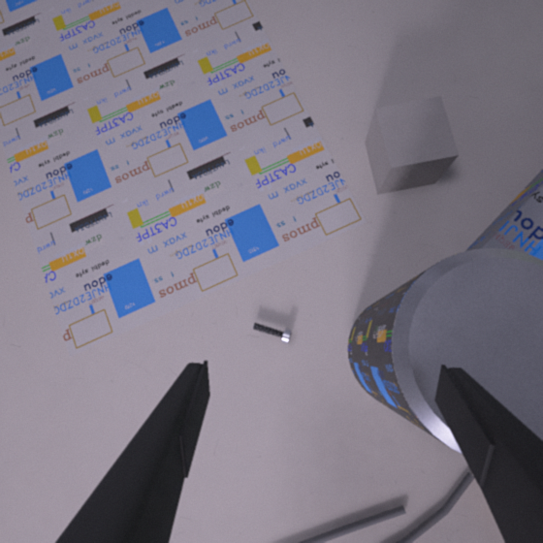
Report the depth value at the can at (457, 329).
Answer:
Around 11.8 centimeters.
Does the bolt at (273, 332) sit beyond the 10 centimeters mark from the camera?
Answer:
Yep.
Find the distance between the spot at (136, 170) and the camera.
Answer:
Around 27.1 centimeters.
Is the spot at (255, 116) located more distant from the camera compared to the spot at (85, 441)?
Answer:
Yep.
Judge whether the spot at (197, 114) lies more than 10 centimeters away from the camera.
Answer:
Yep.
